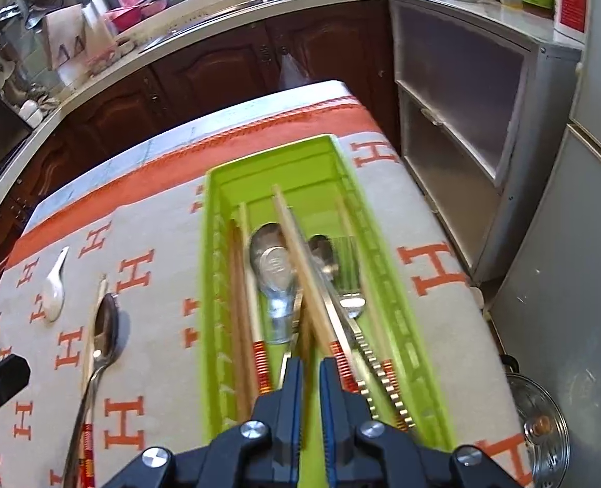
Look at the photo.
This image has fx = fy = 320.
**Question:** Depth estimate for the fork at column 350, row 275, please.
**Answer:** About 22.0 cm from the camera.

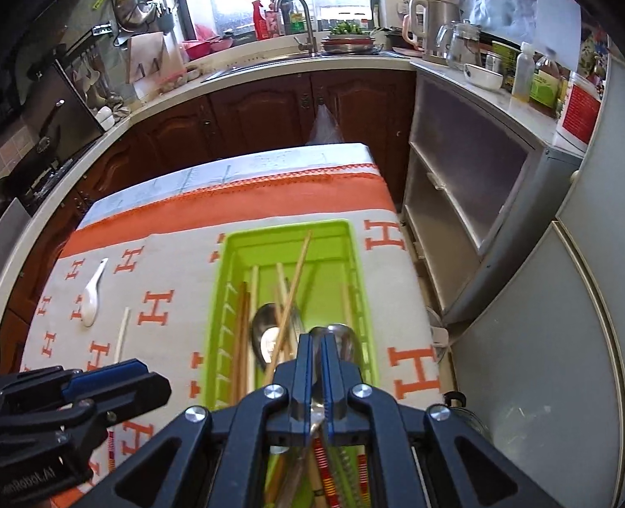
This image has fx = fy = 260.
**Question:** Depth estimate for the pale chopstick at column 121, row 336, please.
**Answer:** About 22.0 cm from the camera.

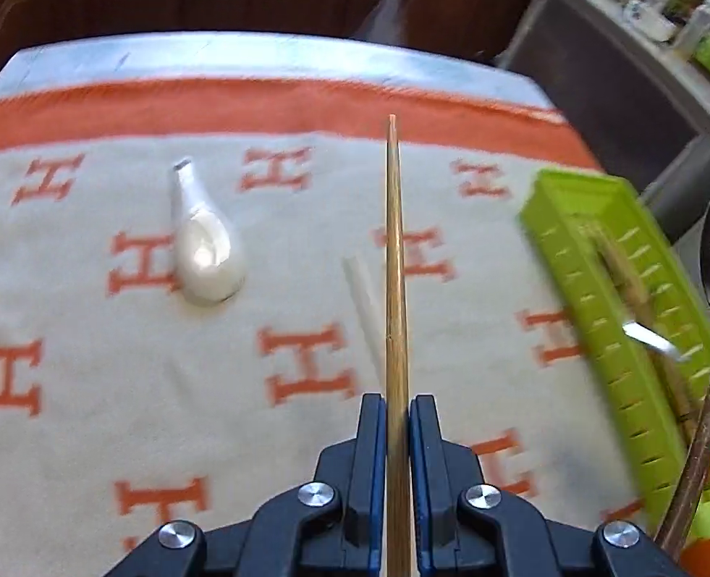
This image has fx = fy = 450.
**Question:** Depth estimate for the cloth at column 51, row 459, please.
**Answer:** About 17.3 cm from the camera.

